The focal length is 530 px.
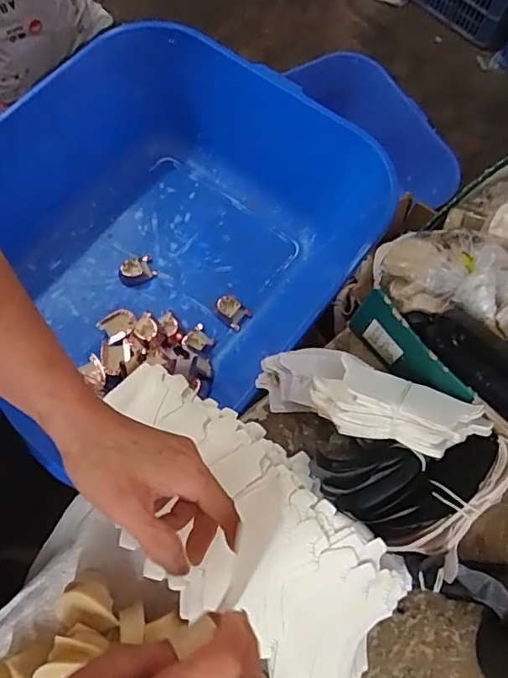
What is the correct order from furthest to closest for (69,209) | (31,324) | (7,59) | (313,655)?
(7,59)
(69,209)
(313,655)
(31,324)

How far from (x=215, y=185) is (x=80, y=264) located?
0.26 metres

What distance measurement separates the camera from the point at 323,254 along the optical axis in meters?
0.84

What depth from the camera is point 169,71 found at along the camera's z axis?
82.9 cm

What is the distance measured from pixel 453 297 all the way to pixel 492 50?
1.71 meters

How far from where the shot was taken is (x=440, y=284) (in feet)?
1.41

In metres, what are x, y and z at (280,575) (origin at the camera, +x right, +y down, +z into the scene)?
(0.021, 0.186, 0.415)

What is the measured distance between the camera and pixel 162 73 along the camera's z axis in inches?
32.71

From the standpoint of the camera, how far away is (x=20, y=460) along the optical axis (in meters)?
0.68

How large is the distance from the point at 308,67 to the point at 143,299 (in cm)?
99.1

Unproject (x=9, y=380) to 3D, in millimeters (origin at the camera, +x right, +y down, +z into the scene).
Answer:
(-142, 24, 307)

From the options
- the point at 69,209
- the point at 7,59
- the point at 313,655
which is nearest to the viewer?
the point at 313,655

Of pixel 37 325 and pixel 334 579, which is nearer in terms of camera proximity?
pixel 37 325

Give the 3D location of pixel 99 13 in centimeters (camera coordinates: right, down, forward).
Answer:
(-45.7, -96.2, 155.4)

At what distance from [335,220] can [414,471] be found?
0.49 metres

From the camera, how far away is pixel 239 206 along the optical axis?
876 millimetres

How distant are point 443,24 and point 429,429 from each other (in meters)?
1.81

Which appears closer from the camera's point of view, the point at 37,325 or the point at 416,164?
the point at 37,325

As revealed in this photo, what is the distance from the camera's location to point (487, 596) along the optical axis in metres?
0.43

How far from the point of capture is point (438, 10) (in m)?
1.73

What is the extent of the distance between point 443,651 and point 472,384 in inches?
9.01

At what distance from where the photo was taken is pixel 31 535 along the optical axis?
681 millimetres

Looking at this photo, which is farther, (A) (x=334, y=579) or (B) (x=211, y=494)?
(A) (x=334, y=579)
